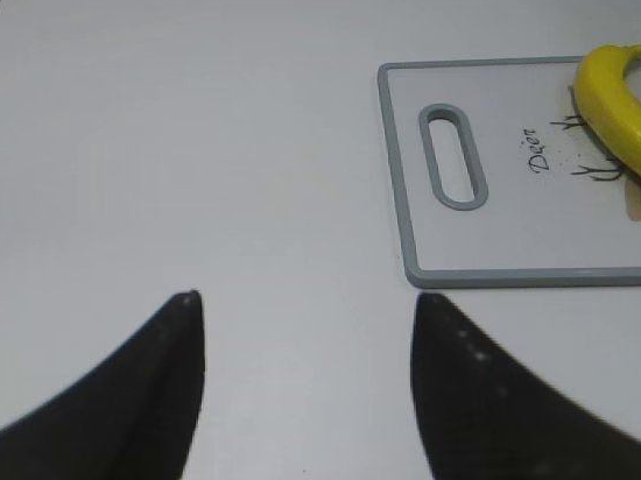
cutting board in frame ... yes
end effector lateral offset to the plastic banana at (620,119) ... right 23.2 centimetres
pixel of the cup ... cup not visible
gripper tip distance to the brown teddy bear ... not in this picture
